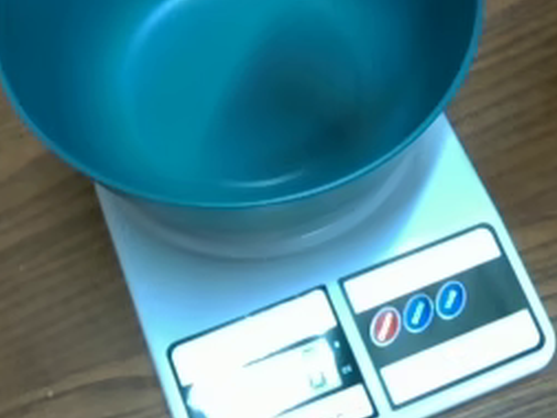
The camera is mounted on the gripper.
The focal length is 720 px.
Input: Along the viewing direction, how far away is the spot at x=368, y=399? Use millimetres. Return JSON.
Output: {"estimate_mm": 272}
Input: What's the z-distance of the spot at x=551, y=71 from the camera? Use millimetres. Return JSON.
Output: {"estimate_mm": 347}
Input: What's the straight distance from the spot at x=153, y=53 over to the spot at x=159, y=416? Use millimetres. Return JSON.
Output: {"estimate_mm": 152}
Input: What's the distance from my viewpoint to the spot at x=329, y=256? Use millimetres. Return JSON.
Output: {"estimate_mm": 289}
